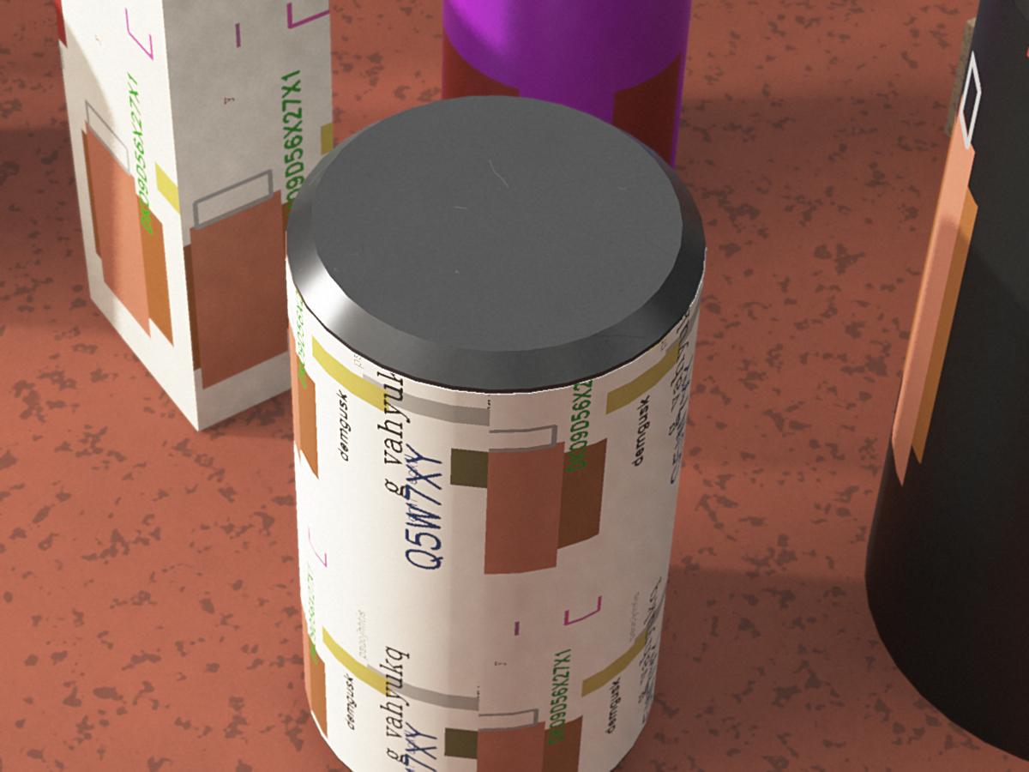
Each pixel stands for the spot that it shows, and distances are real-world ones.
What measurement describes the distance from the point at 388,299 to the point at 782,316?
0.189 metres

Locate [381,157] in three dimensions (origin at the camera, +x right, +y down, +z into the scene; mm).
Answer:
(-21, -36, 412)

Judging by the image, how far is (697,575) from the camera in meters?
0.513

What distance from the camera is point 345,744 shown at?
0.469 metres

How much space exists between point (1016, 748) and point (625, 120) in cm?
15.6

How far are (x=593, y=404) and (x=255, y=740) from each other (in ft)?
0.413

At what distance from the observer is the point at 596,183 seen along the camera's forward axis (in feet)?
1.345

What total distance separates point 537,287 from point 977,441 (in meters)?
0.094

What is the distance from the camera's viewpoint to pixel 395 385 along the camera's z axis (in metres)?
0.389

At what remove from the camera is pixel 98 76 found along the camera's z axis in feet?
1.627

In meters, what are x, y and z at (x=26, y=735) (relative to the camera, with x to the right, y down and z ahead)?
(-0.091, 0.065, 0.482)

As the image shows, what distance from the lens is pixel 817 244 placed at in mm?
579

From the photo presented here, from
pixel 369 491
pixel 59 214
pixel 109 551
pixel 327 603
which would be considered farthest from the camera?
pixel 59 214

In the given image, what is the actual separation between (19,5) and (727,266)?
18.7 cm

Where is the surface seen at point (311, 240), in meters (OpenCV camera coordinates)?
(-0.031, -0.022, 0.399)

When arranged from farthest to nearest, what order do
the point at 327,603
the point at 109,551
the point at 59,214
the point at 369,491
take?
1. the point at 59,214
2. the point at 109,551
3. the point at 327,603
4. the point at 369,491

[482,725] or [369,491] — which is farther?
[482,725]

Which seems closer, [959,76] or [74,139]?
[74,139]

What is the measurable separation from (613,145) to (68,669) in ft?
0.514

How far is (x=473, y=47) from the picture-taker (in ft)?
1.775

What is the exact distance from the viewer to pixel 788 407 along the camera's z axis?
54.5 cm

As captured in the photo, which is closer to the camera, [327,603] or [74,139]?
[327,603]

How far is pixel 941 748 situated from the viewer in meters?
0.486
